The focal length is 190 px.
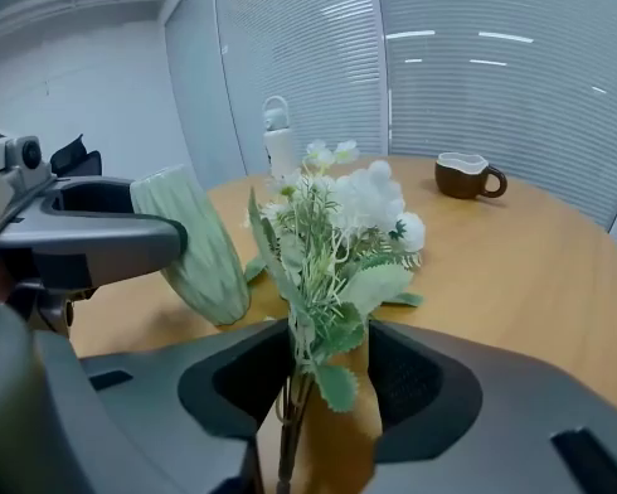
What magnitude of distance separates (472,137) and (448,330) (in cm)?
73.5

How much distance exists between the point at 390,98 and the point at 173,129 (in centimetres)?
218.1

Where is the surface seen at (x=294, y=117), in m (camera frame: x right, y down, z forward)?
(-0.087, -0.663, 0.859)

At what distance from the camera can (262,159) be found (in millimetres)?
1180

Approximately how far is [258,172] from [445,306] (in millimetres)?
1369

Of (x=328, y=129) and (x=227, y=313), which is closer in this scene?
(x=227, y=313)

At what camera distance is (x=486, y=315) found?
11.1 cm

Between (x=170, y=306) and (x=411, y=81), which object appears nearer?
(x=170, y=306)

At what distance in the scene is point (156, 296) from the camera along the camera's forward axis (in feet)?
0.646

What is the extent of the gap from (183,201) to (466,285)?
22.7 centimetres

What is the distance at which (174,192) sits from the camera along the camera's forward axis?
9.4 cm

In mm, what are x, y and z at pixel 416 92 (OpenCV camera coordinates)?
(379, -555, 492)

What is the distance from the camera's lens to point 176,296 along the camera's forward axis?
0.634ft

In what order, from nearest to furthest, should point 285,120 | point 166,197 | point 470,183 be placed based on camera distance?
point 166,197 < point 470,183 < point 285,120

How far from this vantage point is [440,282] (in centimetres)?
14.9

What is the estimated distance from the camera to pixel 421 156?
2.030 ft

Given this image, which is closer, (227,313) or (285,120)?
(227,313)

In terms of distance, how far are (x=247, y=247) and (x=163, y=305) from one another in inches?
4.83

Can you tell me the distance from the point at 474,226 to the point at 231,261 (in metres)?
0.290

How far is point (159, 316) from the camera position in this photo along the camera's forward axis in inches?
6.75

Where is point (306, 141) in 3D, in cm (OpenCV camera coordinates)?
(-1.8, -54.3, 90.0)

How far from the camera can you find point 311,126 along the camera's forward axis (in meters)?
0.833

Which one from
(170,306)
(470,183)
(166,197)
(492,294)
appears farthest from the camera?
(470,183)
